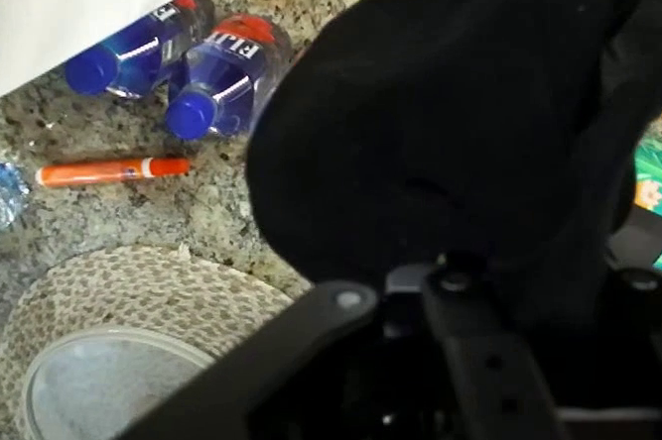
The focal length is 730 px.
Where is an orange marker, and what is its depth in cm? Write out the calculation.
Position in the image: (134, 168)
Opposite edges: (35, 177), (189, 165)
Size in pixels = sqrt((189 - 35)^2 + (177 - 165)^2) = 154 px
Real size: about 12.8 cm
Depth = focal length * real size / size in pixels = 730 * 12.8 / 154 = 60.7 cm
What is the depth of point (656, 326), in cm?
11.6
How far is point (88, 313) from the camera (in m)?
0.671
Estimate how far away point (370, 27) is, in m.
0.156
